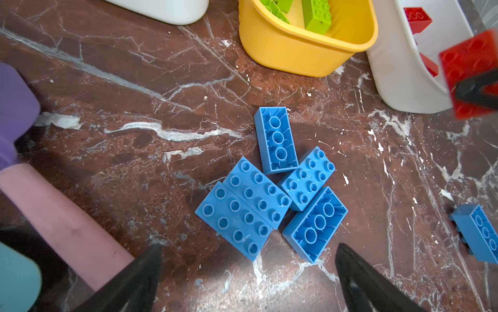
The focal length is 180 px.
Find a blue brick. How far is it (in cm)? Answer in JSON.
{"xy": [310, 230], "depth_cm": 16.8}
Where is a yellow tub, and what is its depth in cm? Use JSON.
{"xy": [286, 48], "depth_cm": 18.7}
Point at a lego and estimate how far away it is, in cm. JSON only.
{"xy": [223, 211], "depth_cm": 15.1}
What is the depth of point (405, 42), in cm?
22.6
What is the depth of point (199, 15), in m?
0.200
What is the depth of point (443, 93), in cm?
21.6
